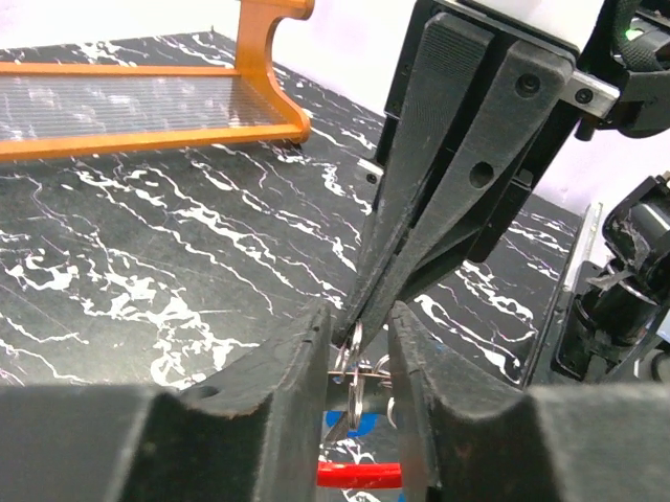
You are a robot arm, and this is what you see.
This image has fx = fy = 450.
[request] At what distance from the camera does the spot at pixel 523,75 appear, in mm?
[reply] Around 144 mm
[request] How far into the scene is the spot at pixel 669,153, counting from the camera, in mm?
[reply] Around 577 mm
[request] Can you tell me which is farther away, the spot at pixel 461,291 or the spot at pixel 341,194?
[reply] The spot at pixel 341,194
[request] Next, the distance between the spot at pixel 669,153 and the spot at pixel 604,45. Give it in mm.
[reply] Around 556 mm
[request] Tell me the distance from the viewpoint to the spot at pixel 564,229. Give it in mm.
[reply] Around 578 mm
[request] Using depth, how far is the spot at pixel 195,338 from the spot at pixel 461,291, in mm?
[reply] Around 245 mm
